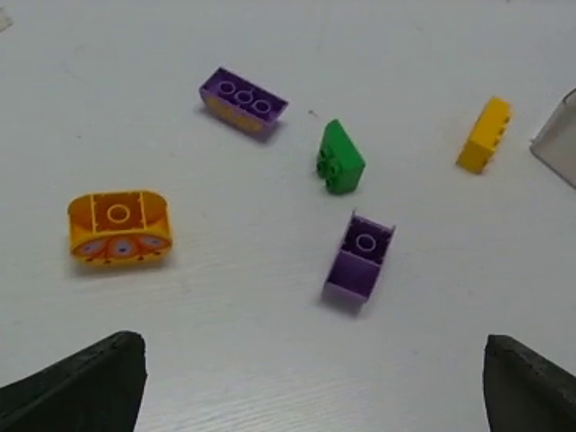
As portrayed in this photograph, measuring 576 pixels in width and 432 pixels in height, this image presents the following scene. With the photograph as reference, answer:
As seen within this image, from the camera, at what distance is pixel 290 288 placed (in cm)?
43.2

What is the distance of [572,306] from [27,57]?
1.554 ft

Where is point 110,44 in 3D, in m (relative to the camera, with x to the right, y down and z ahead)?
(-0.147, -0.141, 0.539)

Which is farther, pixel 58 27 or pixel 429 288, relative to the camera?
pixel 58 27

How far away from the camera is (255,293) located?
0.426 meters

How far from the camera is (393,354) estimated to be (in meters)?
0.415

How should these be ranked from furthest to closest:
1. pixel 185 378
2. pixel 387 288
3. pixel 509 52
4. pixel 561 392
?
pixel 509 52, pixel 387 288, pixel 185 378, pixel 561 392

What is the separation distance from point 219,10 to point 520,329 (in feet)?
1.267

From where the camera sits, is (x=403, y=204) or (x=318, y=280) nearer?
(x=318, y=280)

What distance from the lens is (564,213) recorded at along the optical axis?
0.516m

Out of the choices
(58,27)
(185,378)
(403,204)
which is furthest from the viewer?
(58,27)

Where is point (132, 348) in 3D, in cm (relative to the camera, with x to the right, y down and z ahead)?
(-3.6, 3.1, 14.4)

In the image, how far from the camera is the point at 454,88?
0.583 m

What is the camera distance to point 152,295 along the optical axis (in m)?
0.413

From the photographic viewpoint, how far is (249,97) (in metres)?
0.501

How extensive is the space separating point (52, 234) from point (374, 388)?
24.1 centimetres

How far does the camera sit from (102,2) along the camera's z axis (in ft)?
1.859

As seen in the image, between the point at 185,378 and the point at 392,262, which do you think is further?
the point at 392,262

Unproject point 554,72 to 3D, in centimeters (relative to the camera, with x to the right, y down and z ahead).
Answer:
(27.3, -14.6, 62.4)

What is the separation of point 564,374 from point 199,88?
42.5cm

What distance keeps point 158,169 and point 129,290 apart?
4.07 inches

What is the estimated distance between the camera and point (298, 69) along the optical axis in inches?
22.04

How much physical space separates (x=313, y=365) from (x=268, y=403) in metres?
0.040
